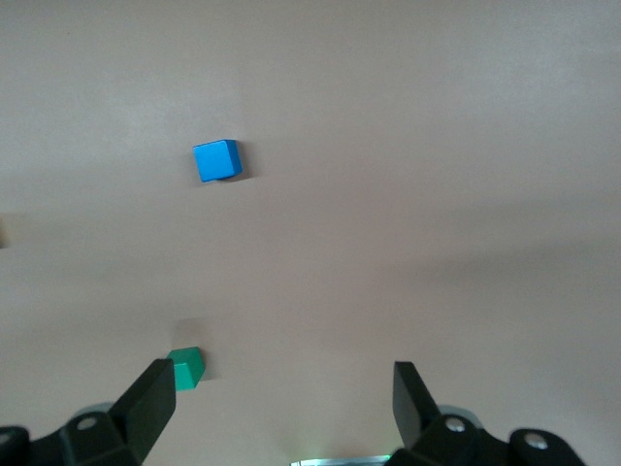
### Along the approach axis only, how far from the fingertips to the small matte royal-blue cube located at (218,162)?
~36.4 cm

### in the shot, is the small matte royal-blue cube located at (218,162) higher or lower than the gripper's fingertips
higher

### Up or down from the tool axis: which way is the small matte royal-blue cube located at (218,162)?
up

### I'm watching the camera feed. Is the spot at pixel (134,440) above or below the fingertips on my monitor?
below

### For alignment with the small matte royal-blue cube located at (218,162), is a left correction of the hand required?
yes

